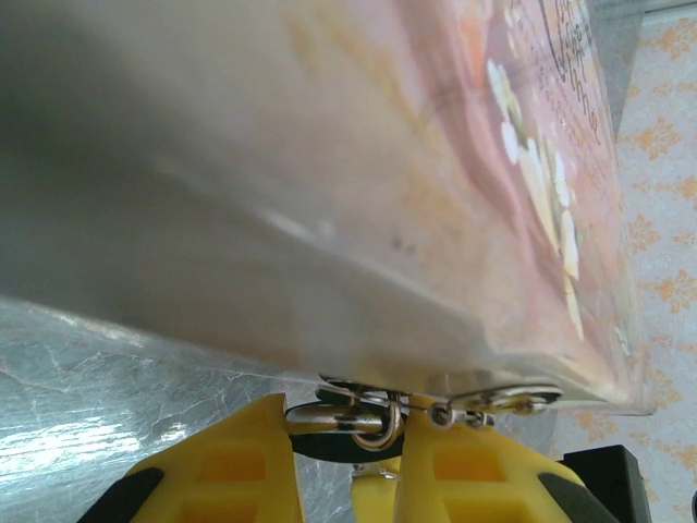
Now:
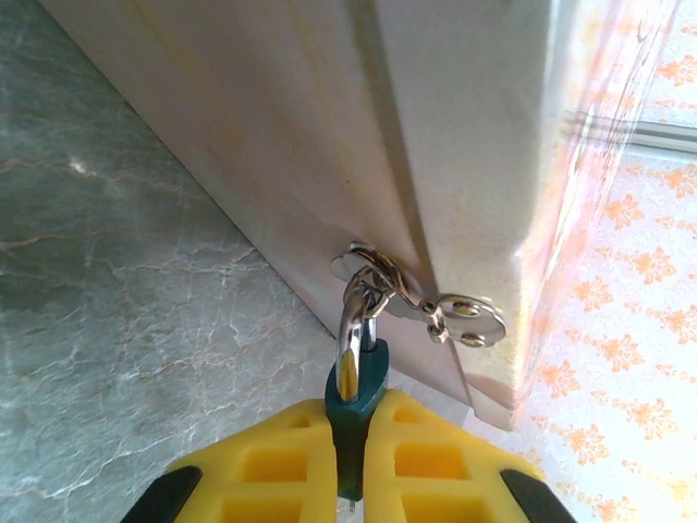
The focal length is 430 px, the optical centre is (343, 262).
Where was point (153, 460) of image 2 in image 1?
[194, 419]
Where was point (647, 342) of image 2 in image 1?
out of view
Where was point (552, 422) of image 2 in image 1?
[677, 339]
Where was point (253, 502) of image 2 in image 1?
on the gripper
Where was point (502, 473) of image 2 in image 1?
on the gripper
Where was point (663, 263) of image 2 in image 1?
out of view
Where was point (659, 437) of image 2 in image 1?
out of view
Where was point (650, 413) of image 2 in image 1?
out of view
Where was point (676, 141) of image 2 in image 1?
out of view
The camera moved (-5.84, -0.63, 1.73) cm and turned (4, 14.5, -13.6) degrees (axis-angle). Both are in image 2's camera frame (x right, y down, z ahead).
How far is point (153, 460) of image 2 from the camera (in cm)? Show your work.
Match in image 1: (194, 419)
Lens distortion: small
Without the rotation = (194, 419) rotated by (-4, -14.5, 13.6) degrees = (6, 419)
Shift in x = 6 - 153 = -147 px
Pixels from centre = 6 - 343 = -337 px
Depth = (focal length * move right - pixels from centre * move ahead) / shift = (430 * (-5.84) - (-337) * 1.73) / (-147) = (-2511.2 - (-583.01)) / (-147) = -1928.19 / (-147) = 13.1 cm
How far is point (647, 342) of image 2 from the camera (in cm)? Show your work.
Match in image 1: out of view, so can't triangulate
Estimated depth ≈ 61.6 cm
